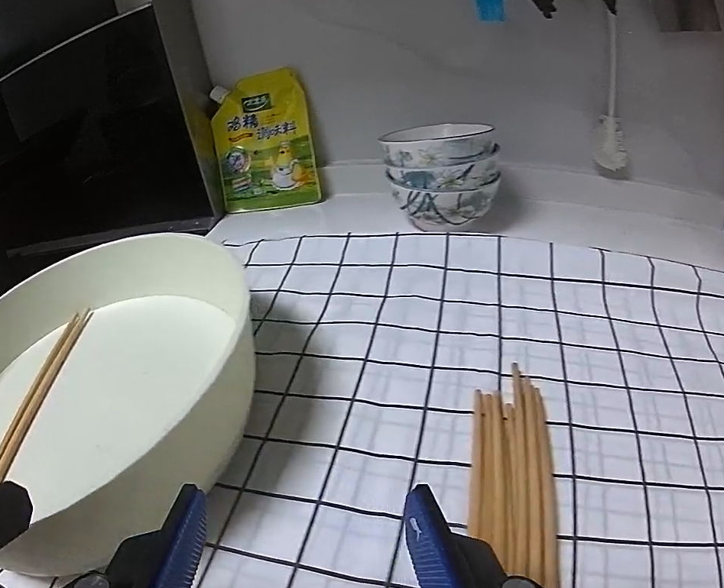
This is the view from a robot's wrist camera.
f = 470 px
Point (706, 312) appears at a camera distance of 338 millimeters.
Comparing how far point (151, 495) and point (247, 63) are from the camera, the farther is point (247, 63).
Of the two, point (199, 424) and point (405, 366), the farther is point (405, 366).
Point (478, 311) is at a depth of 368 millimeters.
